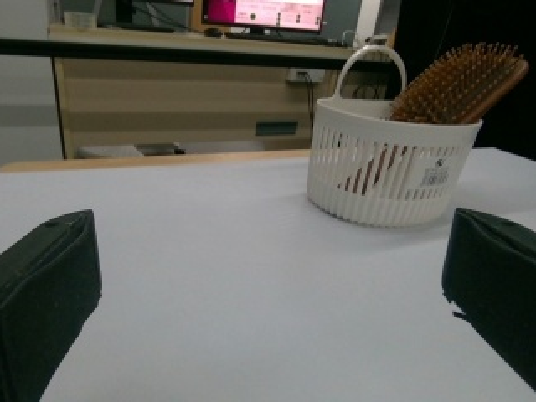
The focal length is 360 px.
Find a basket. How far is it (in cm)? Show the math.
Position in the image: (386, 168)
Opposite edges: (317, 113), (459, 173)
Size in the image = sqrt((459 - 317)^2 + (173 - 113)^2) = 154 px
True size ≈ 14.2 cm
Distance from the camera = focal length * true size / size in the image = 360 * 14.2 / 154 = 33.2 cm
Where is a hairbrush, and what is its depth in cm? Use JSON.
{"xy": [476, 72], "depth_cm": 35.8}
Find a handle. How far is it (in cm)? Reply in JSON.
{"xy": [372, 47], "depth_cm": 37.1}
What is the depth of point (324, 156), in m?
0.35
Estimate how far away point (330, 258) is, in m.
0.29
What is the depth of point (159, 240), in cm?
29.7
